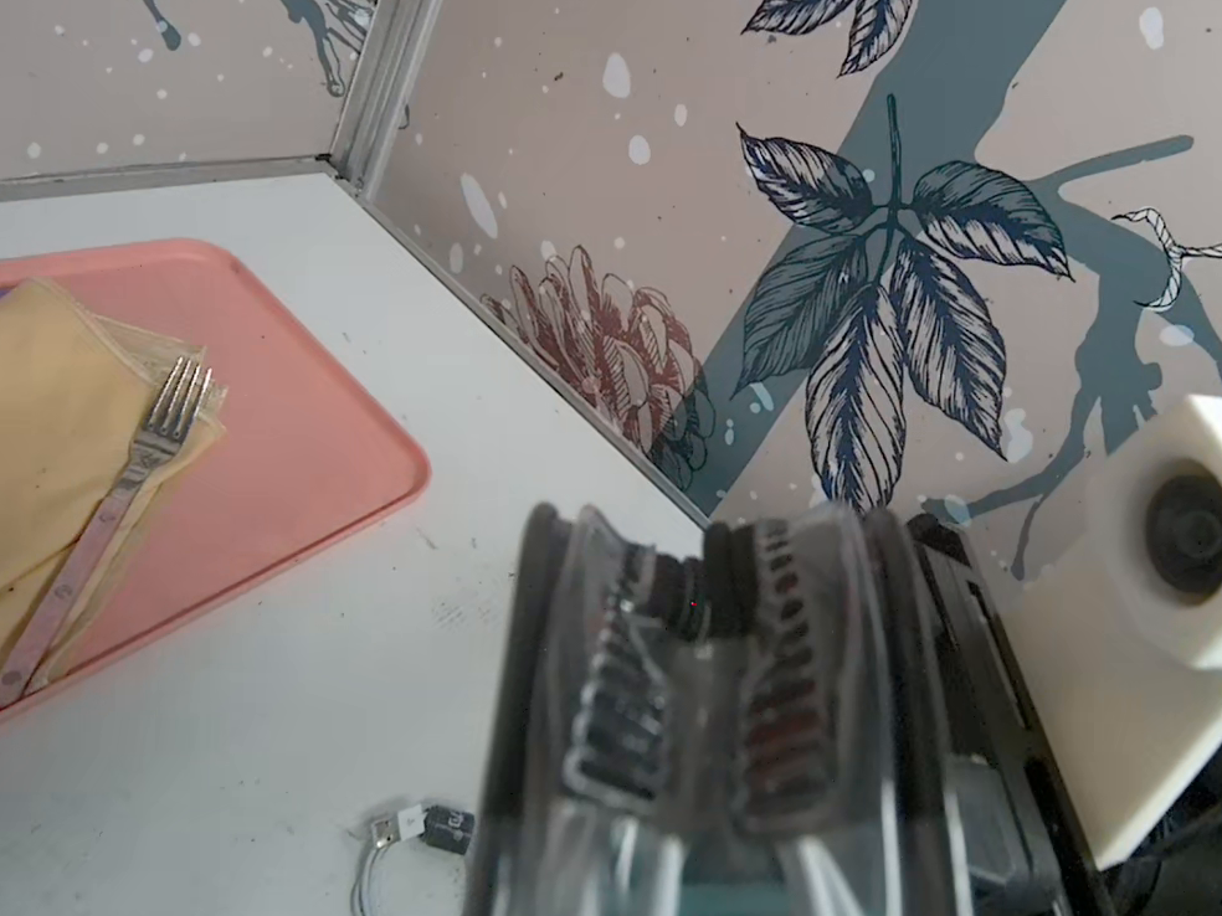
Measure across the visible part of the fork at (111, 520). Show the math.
Actual size ≈ 21.6 cm
Opposite edges: (5, 705), (204, 361)
Size in the image = √((204 - 5)² + (705 - 361)²) = 397 px
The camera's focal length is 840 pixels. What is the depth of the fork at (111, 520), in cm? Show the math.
Depth = focal length · actual size / size in the image = 840 · 21.6 / 397 = 45.7 cm
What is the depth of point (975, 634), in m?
0.179
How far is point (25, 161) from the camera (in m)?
0.629
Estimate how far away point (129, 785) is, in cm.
38.3
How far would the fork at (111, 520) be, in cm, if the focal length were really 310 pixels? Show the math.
Depth = focal length · actual size / size in the image = 310 · 21.6 / 397 = 16.9 cm
